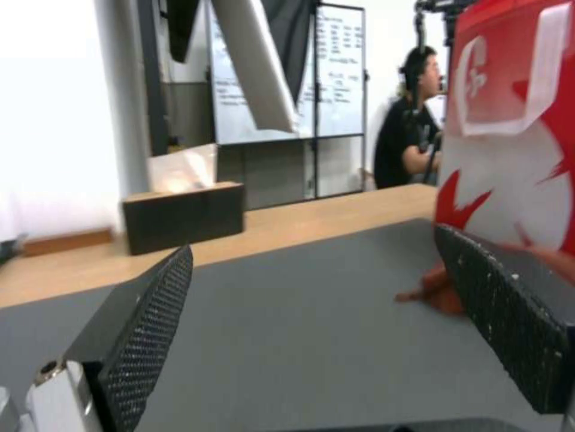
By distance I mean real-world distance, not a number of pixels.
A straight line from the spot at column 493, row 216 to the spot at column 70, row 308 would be 585 mm long.
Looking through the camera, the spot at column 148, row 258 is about 496 mm away.
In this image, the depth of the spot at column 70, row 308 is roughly 336 mm.
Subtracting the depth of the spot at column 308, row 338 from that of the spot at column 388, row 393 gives -56 mm.
